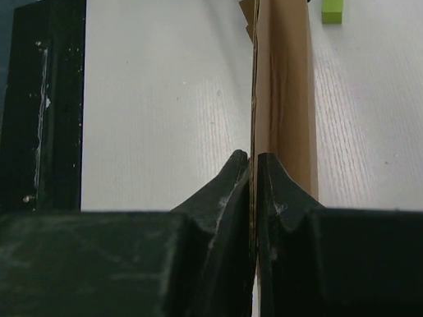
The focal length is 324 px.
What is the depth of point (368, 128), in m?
0.36
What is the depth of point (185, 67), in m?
0.44
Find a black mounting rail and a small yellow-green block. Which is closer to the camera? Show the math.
Black mounting rail: pixel (40, 89), depth ≈ 47.9 cm
Small yellow-green block: pixel (333, 0), depth ≈ 39.2 cm
Depths: 39.2 < 47.9
Answer: small yellow-green block
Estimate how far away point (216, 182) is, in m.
0.10
